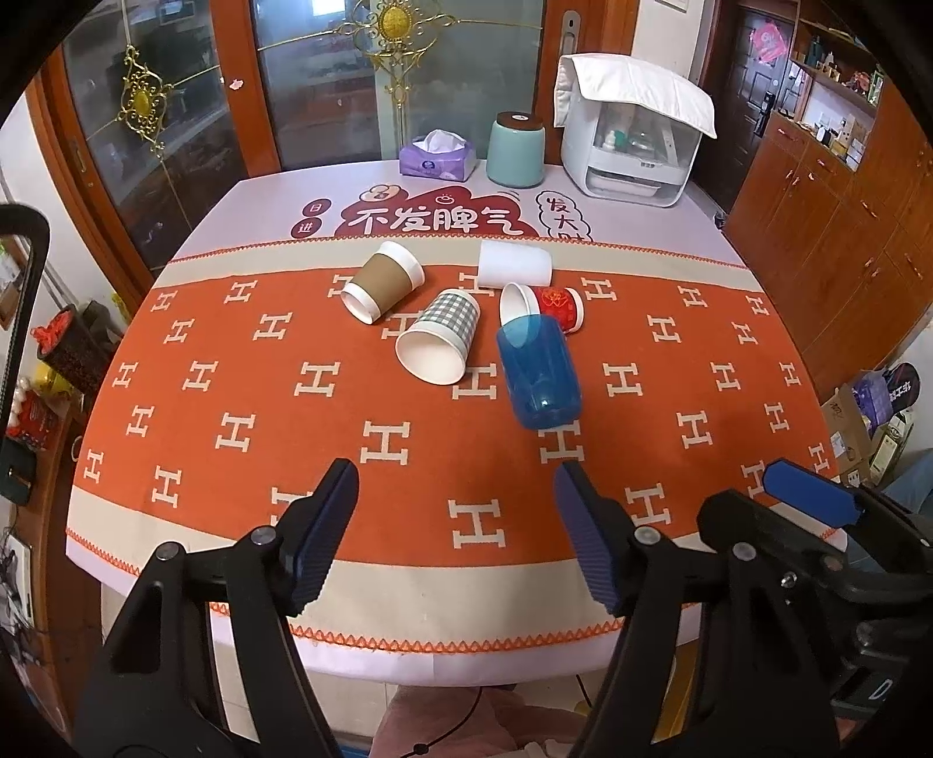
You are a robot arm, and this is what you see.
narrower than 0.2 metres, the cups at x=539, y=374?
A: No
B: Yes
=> B: Yes
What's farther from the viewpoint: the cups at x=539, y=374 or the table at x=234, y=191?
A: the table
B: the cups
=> A: the table
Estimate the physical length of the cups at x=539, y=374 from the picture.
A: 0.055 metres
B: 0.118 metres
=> B: 0.118 metres
